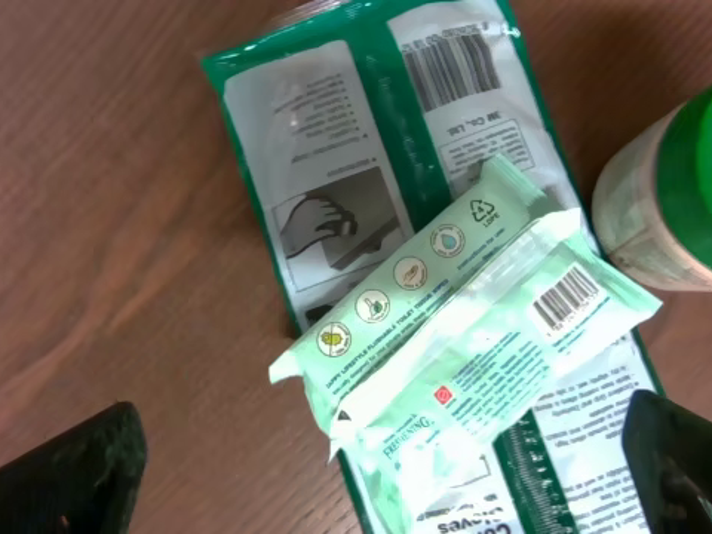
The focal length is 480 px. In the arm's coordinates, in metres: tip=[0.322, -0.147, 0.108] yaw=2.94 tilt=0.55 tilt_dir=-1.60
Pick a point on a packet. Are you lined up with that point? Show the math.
Packet: pixel (376, 318)
Going straight down, the gripper lands at: (398, 385)
Offset right in the picture ≈ -0.009 m
Offset up in the picture ≈ 0.026 m
Picture right, in the arm's axes = (cos(yaw), sin(yaw)) = (cos(2.94), sin(2.94)) = (-0.980, 0.200)
Picture up, in the arm's axes = (-sin(yaw), cos(yaw)) = (-0.200, -0.980)
Move = offset right · picture right + offset up · picture up = -0.009 · (-0.980, 0.200) + 0.026 · (-0.200, -0.980) = (0.004, -0.027) m
New position = tip + move = (0.322, -0.147) + (0.004, -0.027) = (0.326, -0.174) m
Length of the move = √(0.004² + (-0.027)²) = 0.027 m
Lined up (within 0.02 m)? 0.027 ≥ 0.02, so no
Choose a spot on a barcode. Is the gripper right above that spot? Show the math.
Barcode: pixel (453, 73)
Going straight down, the gripper lands at: (398, 385)
Offset right in the picture ≈ 0.022 m
Offset up in the picture ≈ 0.131 m
Picture right, in the arm's axes = (cos(yaw), sin(yaw)) = (cos(2.94), sin(2.94)) = (-0.980, 0.200)
Picture up, in the arm's axes = (-sin(yaw), cos(yaw)) = (-0.200, -0.980)
Move = offset right · picture right + offset up · picture up = 0.022 · (-0.980, 0.200) + 0.131 · (-0.200, -0.980) = (-0.048, -0.124) m
New position = tip + move = (0.322, -0.147) + (-0.048, -0.124) = (0.274, -0.271) m
Length of the move = √((-0.048)² + (-0.124)²) = 0.133 m
Lined up (within 0.02 m)? 0.133 ≥ 0.02, so no
